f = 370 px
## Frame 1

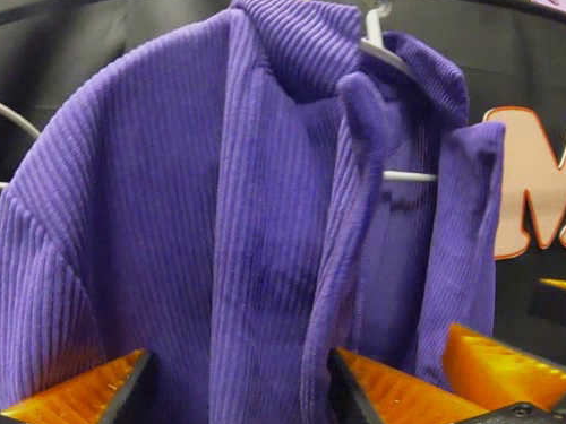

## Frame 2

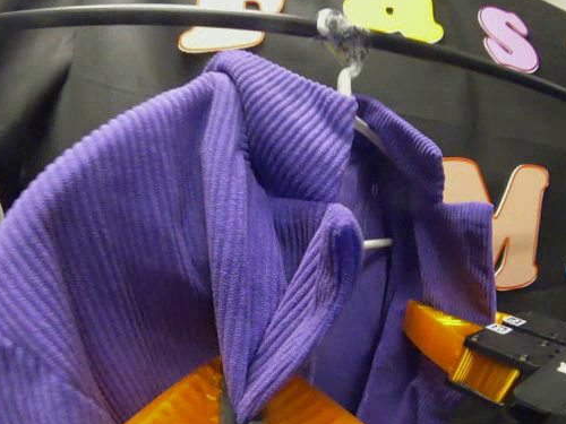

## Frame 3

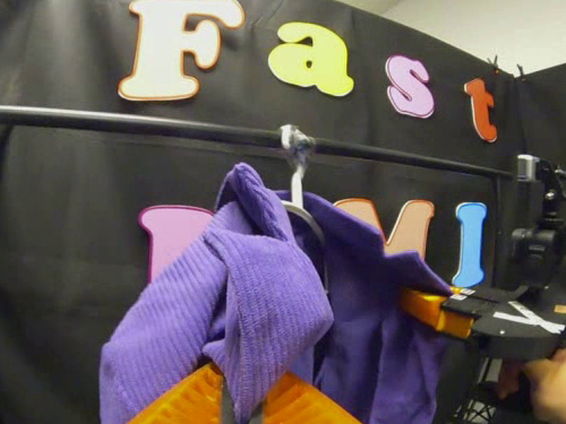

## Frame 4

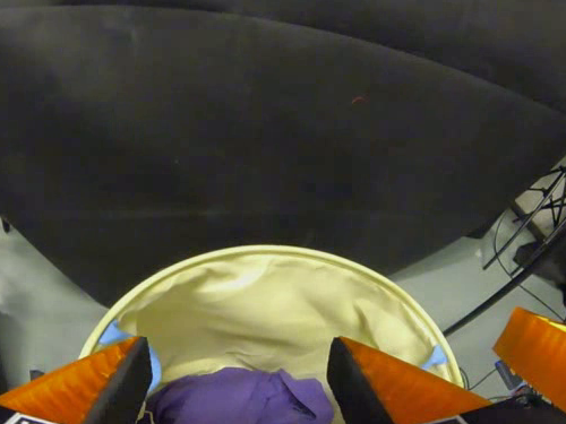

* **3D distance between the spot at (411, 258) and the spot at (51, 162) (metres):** 0.802
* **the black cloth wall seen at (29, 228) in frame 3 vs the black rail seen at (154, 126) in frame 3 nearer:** black rail
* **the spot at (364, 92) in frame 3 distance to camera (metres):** 0.860
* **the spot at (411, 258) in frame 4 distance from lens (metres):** 0.858
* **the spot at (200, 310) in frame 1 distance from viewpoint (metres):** 0.140
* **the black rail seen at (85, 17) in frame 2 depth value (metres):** 0.182
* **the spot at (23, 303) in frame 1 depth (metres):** 0.091
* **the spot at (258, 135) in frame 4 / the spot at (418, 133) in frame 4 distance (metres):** 0.256
